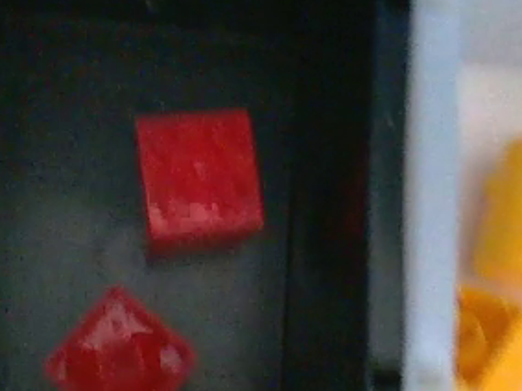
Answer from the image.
| the red two-by-two brick at (198, 165)_width | 3.1 cm |
| camera range to the red two-by-two brick at (198, 165) | 19.6 cm |
